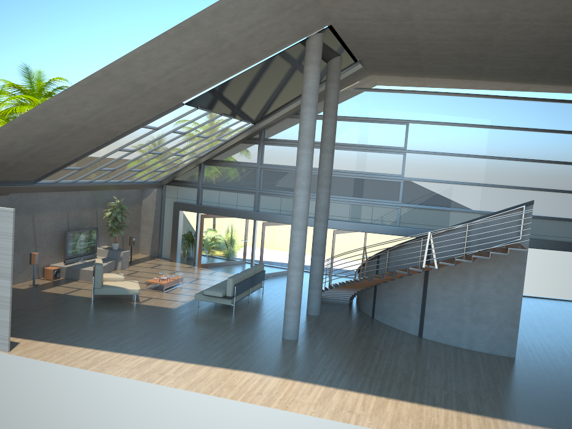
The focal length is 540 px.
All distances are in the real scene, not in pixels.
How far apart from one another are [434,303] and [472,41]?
6203 millimetres

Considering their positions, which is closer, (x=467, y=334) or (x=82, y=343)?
(x=82, y=343)

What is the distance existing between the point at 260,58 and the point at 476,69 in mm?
6907

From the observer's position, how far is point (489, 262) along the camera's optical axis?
1253 centimetres

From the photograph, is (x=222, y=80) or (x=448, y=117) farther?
(x=448, y=117)

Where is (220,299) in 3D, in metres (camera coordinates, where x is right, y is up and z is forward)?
(-1.72, -2.25, 14.44)

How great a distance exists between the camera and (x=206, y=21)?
30.5 feet

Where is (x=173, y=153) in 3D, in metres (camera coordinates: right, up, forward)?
(-3.54, 1.91, 17.19)

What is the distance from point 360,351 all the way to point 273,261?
7757mm

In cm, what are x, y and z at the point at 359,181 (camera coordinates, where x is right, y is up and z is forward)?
(245, 110, 1824)

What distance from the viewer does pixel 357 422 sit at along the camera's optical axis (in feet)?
28.5

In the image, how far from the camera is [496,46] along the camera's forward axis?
12647 mm

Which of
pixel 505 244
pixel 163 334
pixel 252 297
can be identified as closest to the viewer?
pixel 505 244

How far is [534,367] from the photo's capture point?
471 inches

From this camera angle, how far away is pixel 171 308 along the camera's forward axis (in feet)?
47.2

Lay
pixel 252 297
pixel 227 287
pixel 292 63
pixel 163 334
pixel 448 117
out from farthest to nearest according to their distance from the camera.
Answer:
pixel 448 117
pixel 252 297
pixel 227 287
pixel 292 63
pixel 163 334

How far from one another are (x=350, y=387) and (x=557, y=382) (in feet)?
14.8

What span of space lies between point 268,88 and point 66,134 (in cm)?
526

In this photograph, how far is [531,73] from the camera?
1537 centimetres

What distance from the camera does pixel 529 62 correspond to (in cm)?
1402

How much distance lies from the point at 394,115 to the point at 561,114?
205 inches

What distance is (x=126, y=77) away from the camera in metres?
10.2

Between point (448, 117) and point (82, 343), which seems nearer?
point (82, 343)
